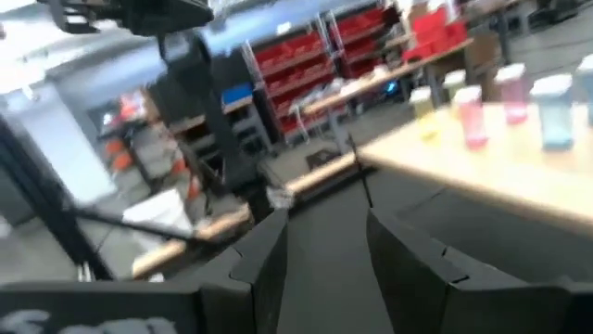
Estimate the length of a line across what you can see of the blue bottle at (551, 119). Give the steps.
Real span ≈ 6.9 cm
Edges: (550, 76), (553, 150)
Span in the image = √((553 − 550)² + (150 − 76)²) = 74 px
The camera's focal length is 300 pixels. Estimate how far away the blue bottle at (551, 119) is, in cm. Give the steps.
Depth = focal length × real span ÷ span in the image = 300 × 6.9 ÷ 74 = 28.0 cm
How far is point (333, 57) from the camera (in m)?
4.55
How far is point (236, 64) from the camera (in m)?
4.40
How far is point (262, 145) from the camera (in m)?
4.59
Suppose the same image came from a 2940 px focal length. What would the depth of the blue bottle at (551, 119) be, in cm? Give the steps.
Depth = focal length × real span ÷ span in the image = 2940 × 6.9 ÷ 74 = 274.1 cm
